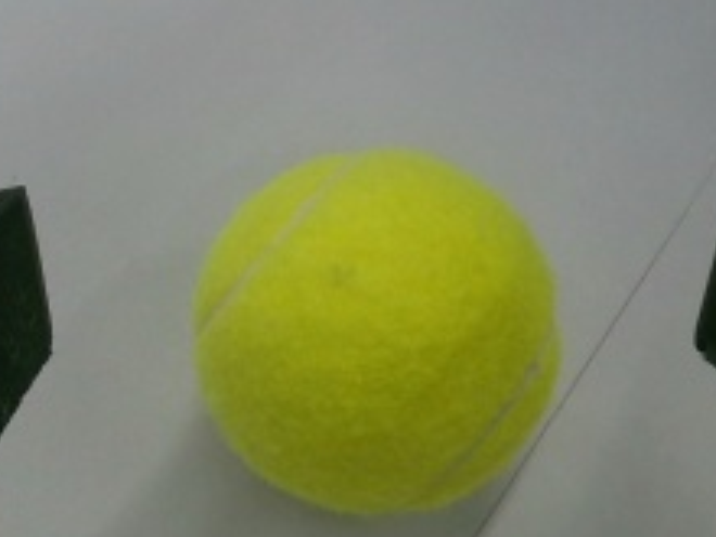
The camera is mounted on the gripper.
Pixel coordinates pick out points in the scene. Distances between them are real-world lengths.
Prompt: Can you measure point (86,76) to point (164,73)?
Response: 2.1 centimeters

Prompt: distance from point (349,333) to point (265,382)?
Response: 1.6 centimeters

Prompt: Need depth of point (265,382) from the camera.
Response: 10.5 centimeters

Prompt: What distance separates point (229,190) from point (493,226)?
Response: 8.6 centimeters

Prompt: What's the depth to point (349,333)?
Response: 10.0 centimeters

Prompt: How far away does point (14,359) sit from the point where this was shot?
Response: 8.4 centimeters

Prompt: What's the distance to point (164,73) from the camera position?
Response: 19.2 centimeters

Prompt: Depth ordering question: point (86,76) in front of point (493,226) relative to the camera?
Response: No

